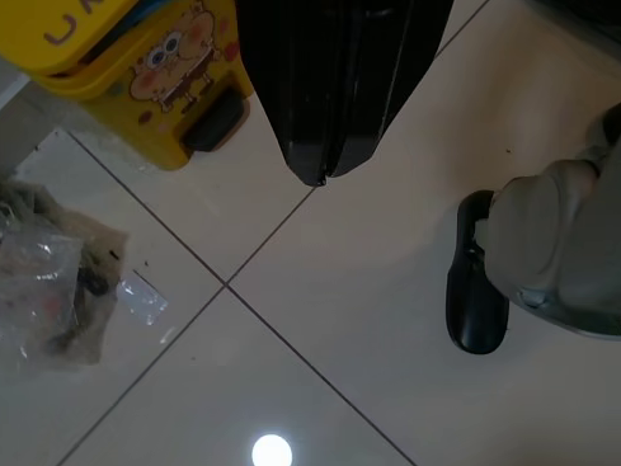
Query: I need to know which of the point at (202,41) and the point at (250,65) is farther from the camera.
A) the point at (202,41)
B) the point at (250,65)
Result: A
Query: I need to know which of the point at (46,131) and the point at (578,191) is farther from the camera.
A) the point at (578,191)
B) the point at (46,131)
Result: B
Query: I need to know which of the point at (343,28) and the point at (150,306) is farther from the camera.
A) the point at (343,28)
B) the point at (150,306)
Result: B
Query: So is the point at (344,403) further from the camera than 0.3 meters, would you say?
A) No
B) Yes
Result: B
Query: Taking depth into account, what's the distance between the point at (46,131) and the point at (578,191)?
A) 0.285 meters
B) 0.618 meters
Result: B
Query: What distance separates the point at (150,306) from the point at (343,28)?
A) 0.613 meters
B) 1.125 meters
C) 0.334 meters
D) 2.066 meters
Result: A
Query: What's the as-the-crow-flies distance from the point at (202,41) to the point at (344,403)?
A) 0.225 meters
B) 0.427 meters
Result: B
